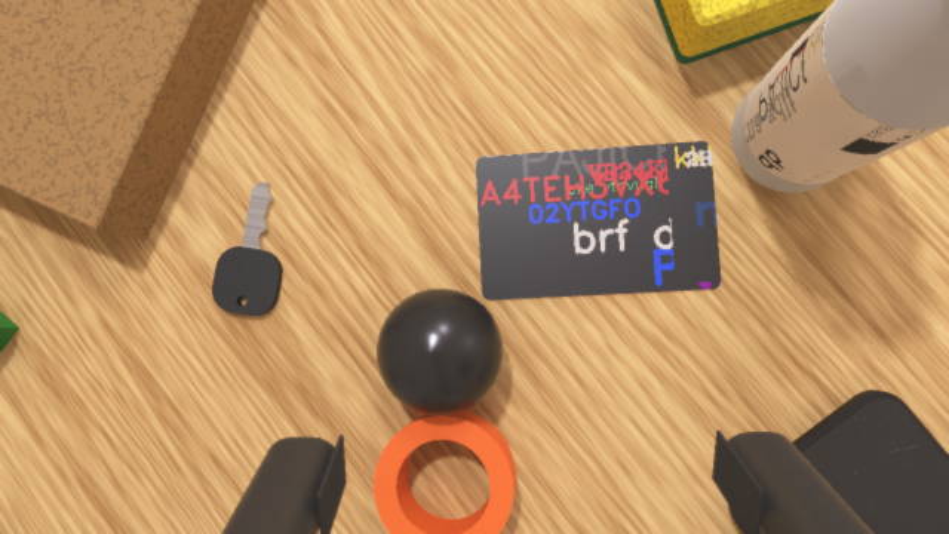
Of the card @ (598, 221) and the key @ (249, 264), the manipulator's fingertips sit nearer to the card.
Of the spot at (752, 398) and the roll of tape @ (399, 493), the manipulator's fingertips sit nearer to the roll of tape @ (399, 493).
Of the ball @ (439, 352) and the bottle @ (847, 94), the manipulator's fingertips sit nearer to the ball.
